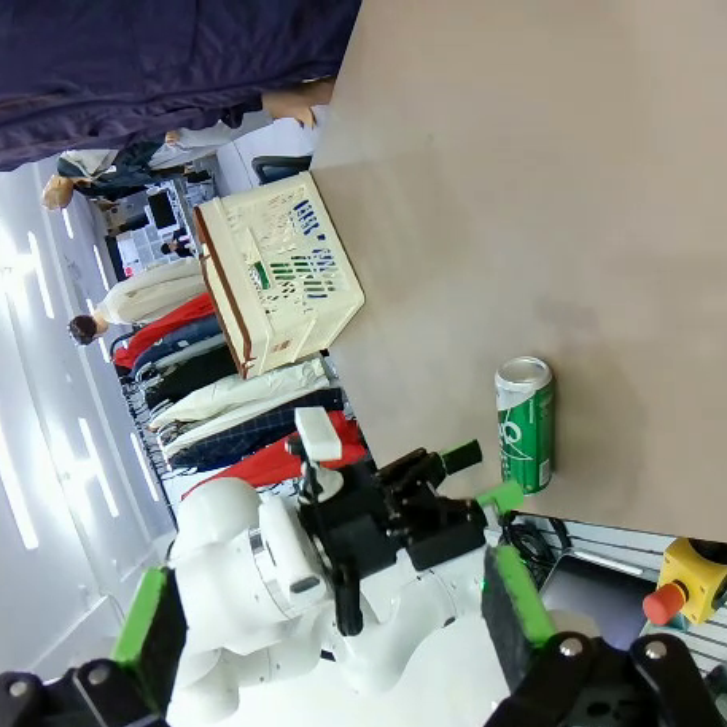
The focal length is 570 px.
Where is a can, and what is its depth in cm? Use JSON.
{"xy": [524, 382], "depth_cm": 48.8}
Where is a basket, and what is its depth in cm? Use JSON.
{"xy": [279, 277], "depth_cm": 88.0}
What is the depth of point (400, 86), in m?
0.536
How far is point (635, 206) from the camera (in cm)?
32.6
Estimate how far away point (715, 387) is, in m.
0.315
